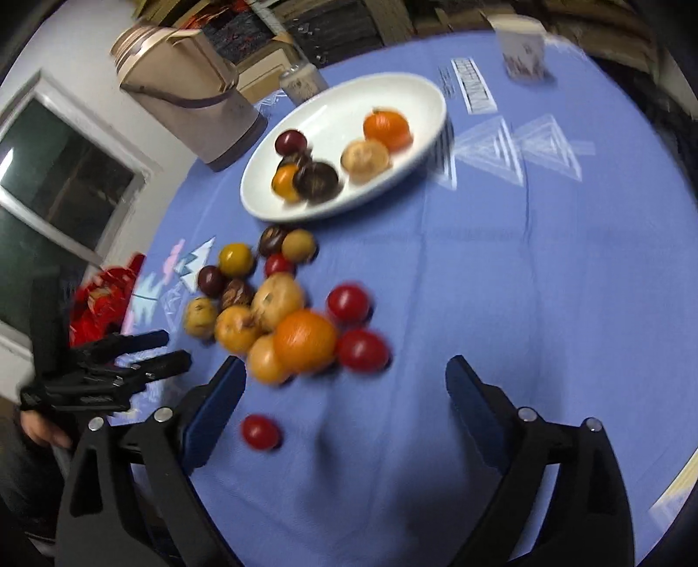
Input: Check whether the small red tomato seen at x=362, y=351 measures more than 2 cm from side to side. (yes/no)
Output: yes
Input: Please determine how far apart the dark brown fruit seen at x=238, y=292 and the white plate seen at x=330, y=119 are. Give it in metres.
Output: approx. 0.266 m
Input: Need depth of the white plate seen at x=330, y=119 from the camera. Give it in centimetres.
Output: approx. 32.3 cm
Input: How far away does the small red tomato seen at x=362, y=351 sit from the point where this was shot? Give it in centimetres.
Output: approx. 16.0 cm
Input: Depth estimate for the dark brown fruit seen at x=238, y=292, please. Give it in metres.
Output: approx. 0.242 m
